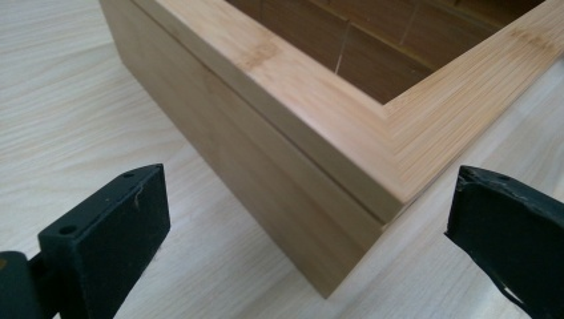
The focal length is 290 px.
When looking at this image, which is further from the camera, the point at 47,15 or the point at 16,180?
the point at 47,15

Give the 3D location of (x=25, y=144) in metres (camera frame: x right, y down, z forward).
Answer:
(-0.157, -0.010, 0.175)

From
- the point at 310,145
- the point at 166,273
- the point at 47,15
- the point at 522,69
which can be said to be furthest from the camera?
the point at 47,15

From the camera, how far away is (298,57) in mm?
97

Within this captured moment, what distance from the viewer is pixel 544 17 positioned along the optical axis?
135 millimetres

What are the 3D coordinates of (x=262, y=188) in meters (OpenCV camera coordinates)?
(-0.009, 0.012, 0.127)

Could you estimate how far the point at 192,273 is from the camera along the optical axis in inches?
5.41

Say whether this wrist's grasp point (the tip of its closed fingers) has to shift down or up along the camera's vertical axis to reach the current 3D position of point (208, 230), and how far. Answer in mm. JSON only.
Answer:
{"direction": "down", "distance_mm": 30}

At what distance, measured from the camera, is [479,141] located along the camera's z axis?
209 mm

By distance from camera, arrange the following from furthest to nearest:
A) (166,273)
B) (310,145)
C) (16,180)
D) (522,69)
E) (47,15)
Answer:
(47,15) > (16,180) > (166,273) > (522,69) > (310,145)

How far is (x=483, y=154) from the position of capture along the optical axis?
20.1 cm

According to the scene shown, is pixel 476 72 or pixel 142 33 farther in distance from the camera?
pixel 142 33

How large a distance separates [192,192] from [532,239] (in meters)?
0.147

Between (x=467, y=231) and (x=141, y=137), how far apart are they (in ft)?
0.593

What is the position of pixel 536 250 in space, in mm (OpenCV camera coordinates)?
(56, 20, 63)

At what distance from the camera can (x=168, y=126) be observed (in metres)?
0.193

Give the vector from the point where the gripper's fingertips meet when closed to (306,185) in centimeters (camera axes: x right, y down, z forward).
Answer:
(-0.2, 0.1, -1.8)

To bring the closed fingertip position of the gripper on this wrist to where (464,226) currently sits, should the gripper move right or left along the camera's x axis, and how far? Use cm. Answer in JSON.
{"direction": "right", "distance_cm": 4.2}

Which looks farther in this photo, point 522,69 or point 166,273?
point 166,273

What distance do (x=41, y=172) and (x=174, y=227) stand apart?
88 millimetres

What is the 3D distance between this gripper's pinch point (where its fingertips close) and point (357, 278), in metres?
0.064

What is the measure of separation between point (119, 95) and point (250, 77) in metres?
0.162

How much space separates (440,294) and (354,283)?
4.3 cm

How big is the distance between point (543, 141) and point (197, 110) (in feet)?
0.821

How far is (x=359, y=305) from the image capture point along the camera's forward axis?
13.4cm

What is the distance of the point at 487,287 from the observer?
14.4cm

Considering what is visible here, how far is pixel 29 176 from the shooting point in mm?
162
